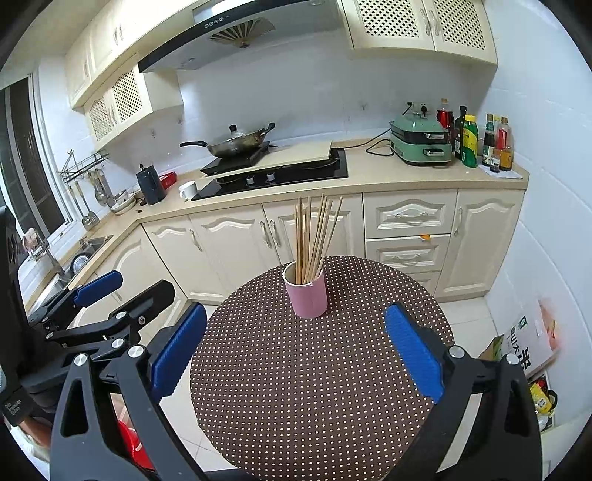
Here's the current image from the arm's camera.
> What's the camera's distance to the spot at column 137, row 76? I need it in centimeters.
Somewhere near 78.9 centimeters.
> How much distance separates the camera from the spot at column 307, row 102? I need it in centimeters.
The spot at column 307, row 102 sits about 111.0 centimeters away.
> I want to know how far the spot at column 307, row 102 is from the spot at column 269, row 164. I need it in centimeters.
Around 51.4 centimeters.
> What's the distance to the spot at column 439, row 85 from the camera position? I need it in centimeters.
Maybe 85.7 centimeters.
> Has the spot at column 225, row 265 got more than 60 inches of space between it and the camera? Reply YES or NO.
NO
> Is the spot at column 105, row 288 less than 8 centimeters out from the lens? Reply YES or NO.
NO
